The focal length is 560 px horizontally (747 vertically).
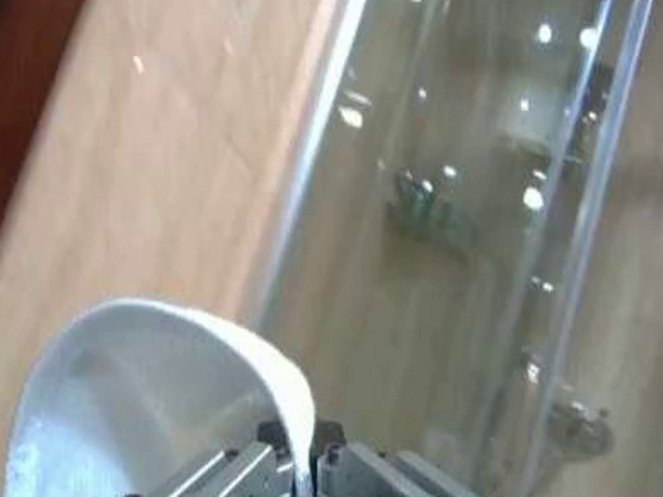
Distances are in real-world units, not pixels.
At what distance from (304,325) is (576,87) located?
472mm

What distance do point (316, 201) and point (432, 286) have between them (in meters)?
0.208

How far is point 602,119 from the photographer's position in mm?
832

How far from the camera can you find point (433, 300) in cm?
82.5

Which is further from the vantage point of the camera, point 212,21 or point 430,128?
point 430,128

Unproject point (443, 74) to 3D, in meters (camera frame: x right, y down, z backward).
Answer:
(0.178, -0.213, -0.930)

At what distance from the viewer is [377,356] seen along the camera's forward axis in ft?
2.705

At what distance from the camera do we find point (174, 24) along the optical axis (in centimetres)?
57.2

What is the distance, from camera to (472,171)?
0.857 meters

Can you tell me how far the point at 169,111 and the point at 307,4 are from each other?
1.016ft

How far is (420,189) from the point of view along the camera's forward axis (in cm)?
86.8

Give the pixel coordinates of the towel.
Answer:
(144, 399)

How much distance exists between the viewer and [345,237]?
0.882 meters

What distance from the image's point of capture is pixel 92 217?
1.735 feet

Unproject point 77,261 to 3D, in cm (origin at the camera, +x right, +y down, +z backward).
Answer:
(-25.0, 0.9, -52.3)

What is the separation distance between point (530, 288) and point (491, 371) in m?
0.102

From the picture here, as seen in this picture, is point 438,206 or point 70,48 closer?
point 70,48
